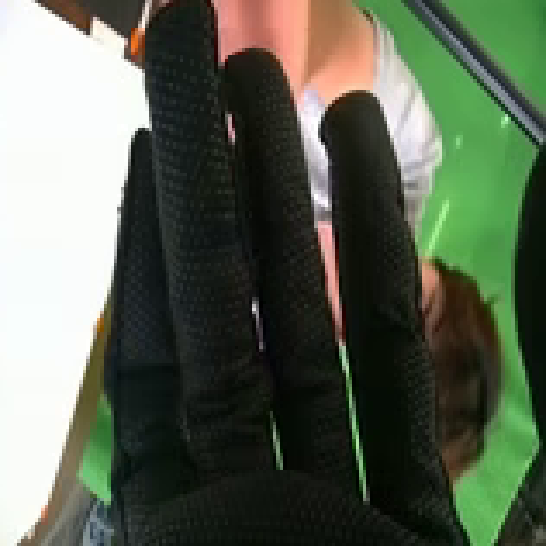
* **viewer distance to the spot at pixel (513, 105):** 0.432 meters
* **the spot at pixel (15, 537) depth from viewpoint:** 0.379 meters
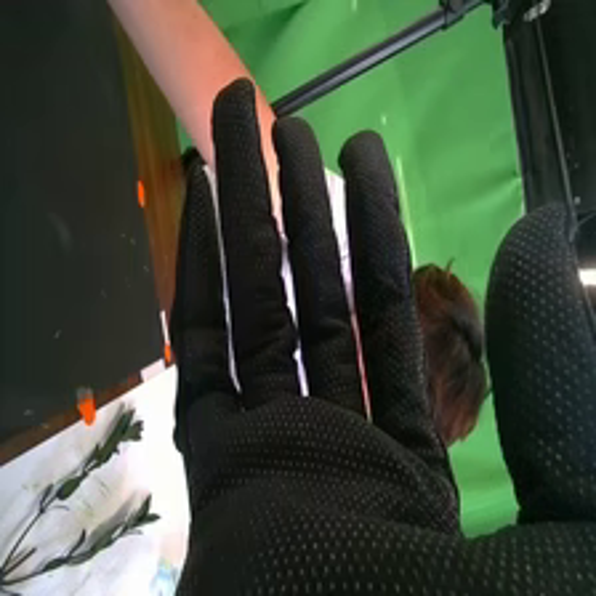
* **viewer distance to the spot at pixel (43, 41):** 0.263 meters
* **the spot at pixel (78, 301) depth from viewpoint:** 0.254 meters
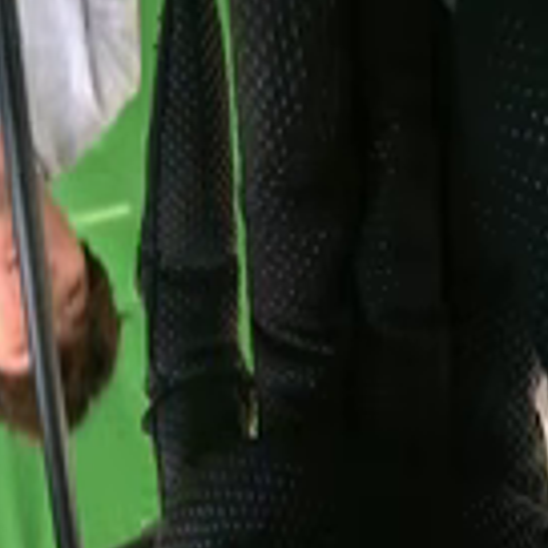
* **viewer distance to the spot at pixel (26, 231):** 0.412 meters
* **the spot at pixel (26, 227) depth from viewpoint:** 0.411 meters
